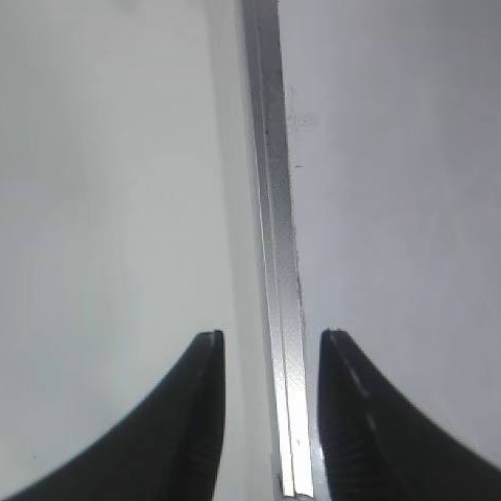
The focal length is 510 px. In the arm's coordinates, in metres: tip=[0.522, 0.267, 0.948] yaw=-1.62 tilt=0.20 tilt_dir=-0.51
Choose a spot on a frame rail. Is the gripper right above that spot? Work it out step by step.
Frame rail: pixel (279, 262)
Going straight down, the gripper lands at: (240, 224)
Gap right in the image ≈ 0.024 m
Gap up in the image ≈ -0.024 m
Image right, in the arm's axes = (cos(yaw), sin(yaw)) = (cos(-1.62), sin(-1.62)) = (-0.049, -0.999)
Image up, in the arm's axes = (-sin(yaw), cos(yaw)) = (0.999, -0.049)
Move = gap right * image right + gap up * image up = 0.024 * (-0.049, -0.999) + (-0.024) * (0.999, -0.049) = (-0.025, -0.023) m
Target = tip + move = (0.522, 0.267) + (-0.025, -0.023) = (0.497, 0.244) m
Length of the move = sqrt((-0.025)^2 + (-0.023)^2) = 0.034 m
Lined up (within 0.02 m)? 0.034 >= 0.02, so no
